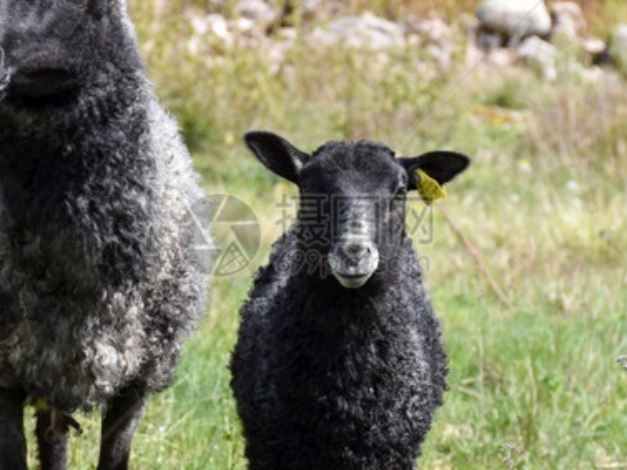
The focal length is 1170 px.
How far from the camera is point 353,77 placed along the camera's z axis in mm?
10801

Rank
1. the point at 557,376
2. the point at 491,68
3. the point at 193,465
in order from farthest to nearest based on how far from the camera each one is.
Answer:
the point at 491,68 > the point at 557,376 > the point at 193,465

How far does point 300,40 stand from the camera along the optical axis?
459 inches

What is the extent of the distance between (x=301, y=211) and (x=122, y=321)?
62cm

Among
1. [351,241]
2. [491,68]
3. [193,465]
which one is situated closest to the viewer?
[351,241]

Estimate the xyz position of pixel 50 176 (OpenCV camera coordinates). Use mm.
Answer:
(-744, -165, 3318)

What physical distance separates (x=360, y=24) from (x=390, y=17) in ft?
8.76

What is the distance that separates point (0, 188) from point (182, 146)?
0.78m

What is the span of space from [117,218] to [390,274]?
81cm

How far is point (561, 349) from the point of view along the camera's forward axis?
5871mm

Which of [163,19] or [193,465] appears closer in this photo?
[193,465]

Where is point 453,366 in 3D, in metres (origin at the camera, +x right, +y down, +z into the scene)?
(0.67, 0.63, 5.68)

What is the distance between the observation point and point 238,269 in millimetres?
6798

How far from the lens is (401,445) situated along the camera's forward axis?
317 cm

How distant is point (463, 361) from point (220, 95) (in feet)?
18.0

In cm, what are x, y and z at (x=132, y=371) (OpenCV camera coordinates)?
(-53, 40, 346)

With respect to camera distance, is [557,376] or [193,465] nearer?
[193,465]

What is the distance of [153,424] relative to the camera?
192 inches

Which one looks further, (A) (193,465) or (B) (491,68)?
(B) (491,68)

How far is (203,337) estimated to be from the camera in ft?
19.4

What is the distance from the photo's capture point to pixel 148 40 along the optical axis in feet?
34.7

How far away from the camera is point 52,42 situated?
10.4 ft

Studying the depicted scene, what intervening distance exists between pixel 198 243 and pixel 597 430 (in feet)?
7.24
